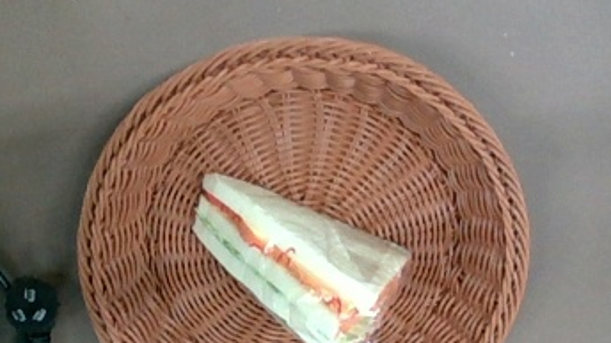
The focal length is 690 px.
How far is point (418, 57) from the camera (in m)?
0.464
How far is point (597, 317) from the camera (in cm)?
53.6
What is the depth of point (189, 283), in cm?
49.4
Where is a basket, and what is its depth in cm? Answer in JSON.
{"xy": [135, 295], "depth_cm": 48.0}
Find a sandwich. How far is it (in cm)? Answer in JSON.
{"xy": [297, 263], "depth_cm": 40.2}
